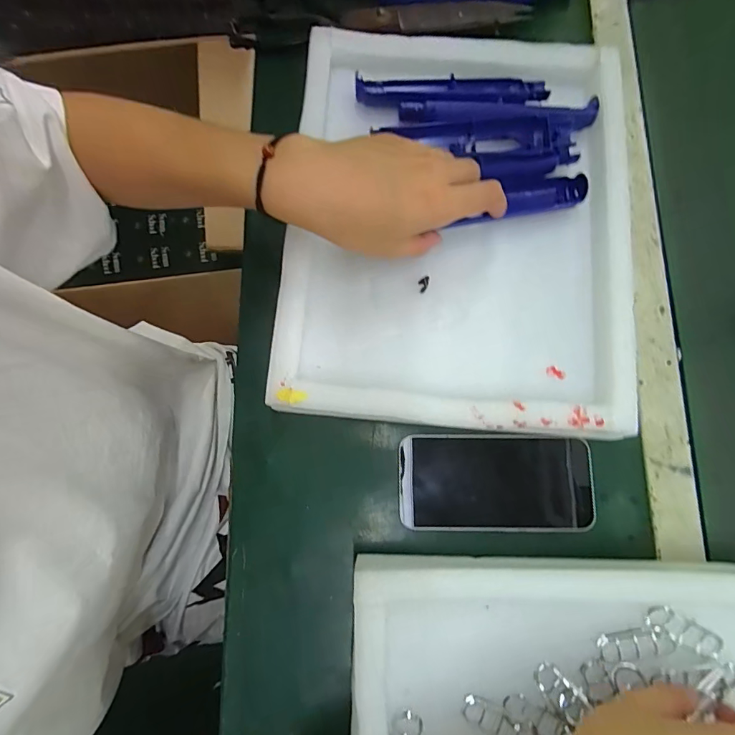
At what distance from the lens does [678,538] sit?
352 millimetres

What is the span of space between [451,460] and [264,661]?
0.711ft

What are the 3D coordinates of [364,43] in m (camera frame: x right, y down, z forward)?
(-0.003, -0.303, 0.402)

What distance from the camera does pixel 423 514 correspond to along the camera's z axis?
1.146ft

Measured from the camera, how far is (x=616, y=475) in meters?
0.363

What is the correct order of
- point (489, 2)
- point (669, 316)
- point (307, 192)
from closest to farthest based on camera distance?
point (307, 192)
point (669, 316)
point (489, 2)

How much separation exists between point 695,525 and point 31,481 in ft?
1.616

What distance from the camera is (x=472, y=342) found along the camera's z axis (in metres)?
0.370

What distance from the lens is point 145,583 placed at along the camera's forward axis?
17.90 inches

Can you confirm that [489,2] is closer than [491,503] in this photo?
No

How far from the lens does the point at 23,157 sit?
281 mm

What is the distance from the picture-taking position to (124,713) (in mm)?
509

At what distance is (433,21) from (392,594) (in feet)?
1.713

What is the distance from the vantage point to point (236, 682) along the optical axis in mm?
336

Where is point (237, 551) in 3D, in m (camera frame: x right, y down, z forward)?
(-0.106, 0.150, 0.351)

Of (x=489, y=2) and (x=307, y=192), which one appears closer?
(x=307, y=192)

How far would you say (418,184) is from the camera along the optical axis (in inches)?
11.48

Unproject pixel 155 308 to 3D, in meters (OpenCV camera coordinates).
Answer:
(-0.310, -0.086, 0.629)

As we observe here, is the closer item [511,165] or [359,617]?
[359,617]

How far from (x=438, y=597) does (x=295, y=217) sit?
28.2cm

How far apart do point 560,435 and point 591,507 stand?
0.213 feet

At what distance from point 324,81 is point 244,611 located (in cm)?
47.4

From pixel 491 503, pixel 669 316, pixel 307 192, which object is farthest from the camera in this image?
pixel 669 316
